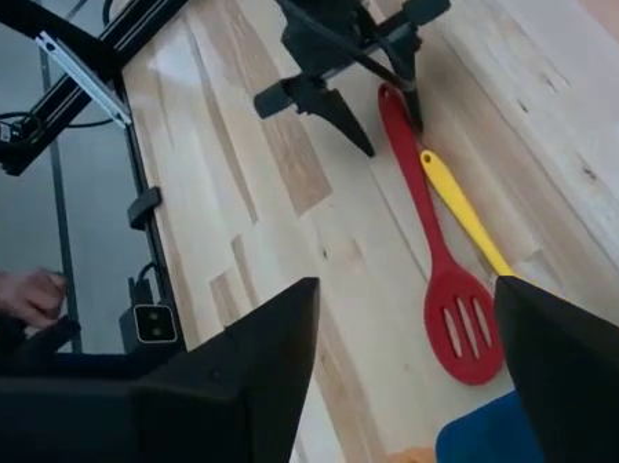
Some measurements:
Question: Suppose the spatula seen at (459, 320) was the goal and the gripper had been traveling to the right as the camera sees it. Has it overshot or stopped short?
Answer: Stopped short

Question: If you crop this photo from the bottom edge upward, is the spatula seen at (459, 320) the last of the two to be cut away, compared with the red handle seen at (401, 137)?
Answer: No

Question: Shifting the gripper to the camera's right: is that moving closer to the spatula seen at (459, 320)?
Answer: Yes

